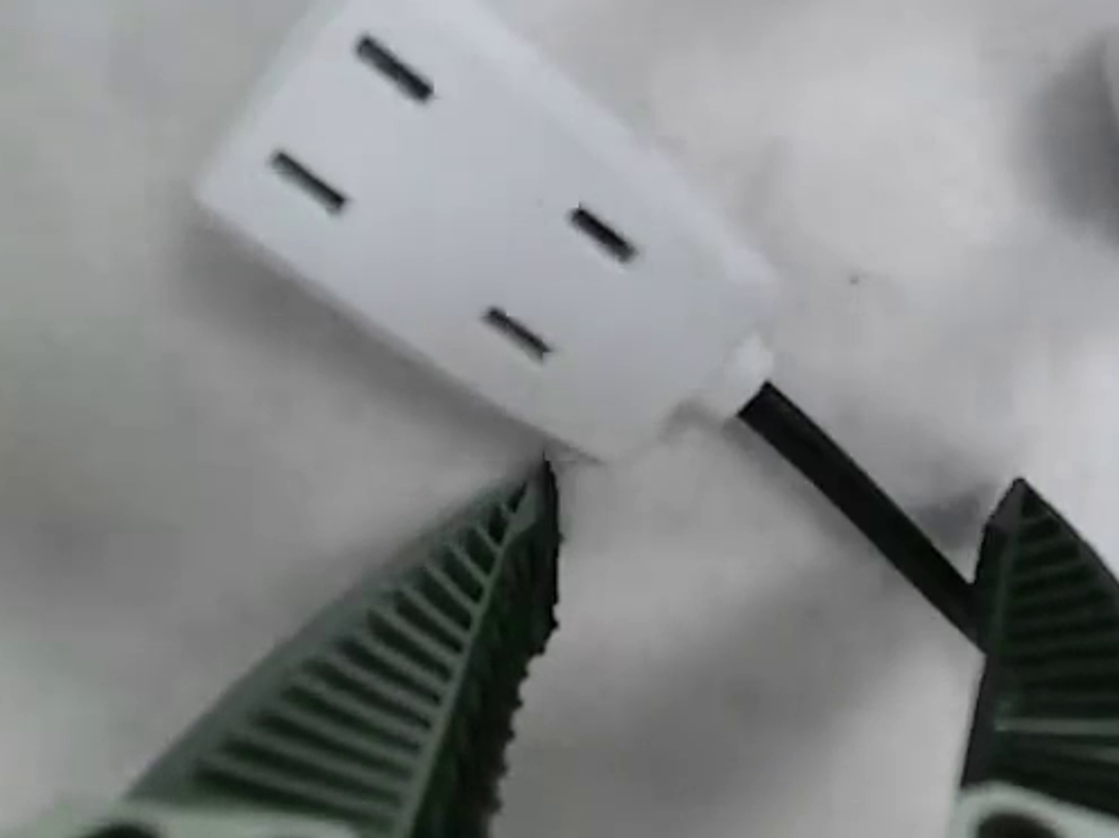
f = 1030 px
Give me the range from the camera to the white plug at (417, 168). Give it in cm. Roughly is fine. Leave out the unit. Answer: 8
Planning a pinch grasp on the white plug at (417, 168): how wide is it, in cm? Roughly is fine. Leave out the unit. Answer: 3
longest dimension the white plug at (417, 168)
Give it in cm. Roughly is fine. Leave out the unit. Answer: 4
